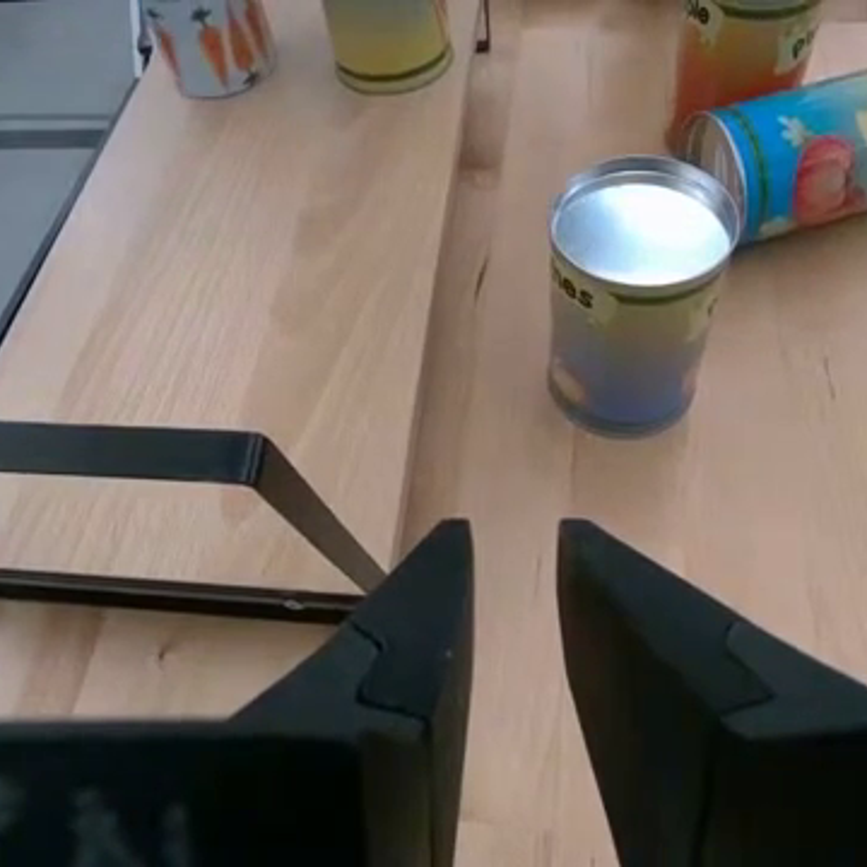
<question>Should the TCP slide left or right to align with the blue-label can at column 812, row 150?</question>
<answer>Right.</answer>
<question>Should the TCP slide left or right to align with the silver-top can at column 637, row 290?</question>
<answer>Right.</answer>
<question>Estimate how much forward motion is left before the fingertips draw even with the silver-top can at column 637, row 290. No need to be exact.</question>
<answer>0.17 meters.</answer>
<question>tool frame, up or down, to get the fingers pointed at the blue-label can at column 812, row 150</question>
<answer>Up.</answer>
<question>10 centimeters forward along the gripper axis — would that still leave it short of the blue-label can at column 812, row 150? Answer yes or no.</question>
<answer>Yes.</answer>
